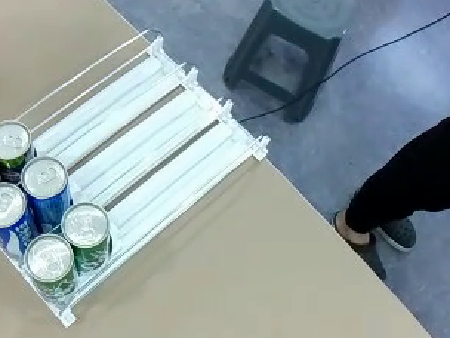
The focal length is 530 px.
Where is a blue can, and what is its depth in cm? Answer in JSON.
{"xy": [43, 174], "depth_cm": 50.7}
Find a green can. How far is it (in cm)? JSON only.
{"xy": [85, 224], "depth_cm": 56.0}
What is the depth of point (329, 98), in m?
1.919
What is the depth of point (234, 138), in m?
0.769
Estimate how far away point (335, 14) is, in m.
1.504
